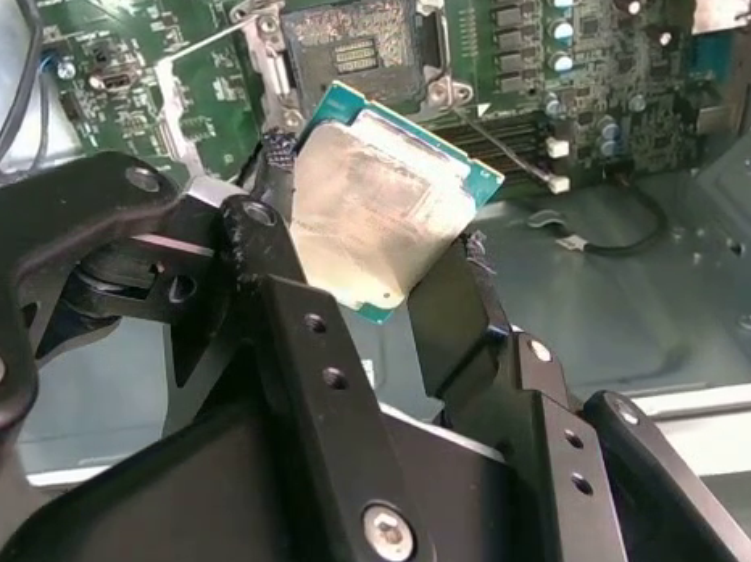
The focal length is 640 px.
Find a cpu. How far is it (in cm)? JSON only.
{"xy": [382, 213], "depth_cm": 14.5}
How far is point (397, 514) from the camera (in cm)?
6.5
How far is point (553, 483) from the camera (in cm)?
8.2
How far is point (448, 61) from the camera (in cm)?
28.8
